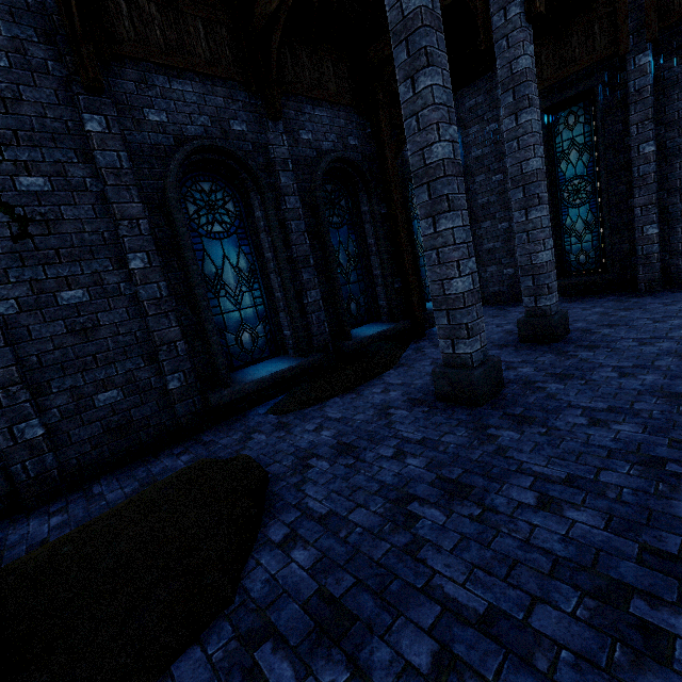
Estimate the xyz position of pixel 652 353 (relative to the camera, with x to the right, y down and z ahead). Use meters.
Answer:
(4.65, 0.18, 5.08)

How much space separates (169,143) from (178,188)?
727 mm

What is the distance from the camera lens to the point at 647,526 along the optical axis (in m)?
2.30

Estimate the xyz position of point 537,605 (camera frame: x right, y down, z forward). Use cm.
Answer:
(113, 152, 196)

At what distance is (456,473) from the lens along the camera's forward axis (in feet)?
10.8

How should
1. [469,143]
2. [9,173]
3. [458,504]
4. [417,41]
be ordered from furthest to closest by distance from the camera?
[469,143], [9,173], [417,41], [458,504]

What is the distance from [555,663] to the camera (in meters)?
1.68

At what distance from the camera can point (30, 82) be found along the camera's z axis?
445 cm

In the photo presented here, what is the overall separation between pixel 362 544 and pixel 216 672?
3.88 ft

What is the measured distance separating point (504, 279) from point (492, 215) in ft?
7.09

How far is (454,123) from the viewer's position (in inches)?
167

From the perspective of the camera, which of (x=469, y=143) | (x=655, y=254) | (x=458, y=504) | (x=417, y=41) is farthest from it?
(x=469, y=143)

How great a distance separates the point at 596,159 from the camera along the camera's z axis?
939 cm

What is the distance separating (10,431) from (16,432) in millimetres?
63

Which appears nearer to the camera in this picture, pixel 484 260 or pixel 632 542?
pixel 632 542

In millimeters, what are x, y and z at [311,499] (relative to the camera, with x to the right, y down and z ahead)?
(-290, 1567, 3377)

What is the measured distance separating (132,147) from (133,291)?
7.20 ft

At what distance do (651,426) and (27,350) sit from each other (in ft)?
23.8

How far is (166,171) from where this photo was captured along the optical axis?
213 inches

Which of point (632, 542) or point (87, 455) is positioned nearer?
point (632, 542)

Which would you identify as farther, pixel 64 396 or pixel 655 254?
pixel 655 254

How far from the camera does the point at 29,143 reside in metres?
4.45

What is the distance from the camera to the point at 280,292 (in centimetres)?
682
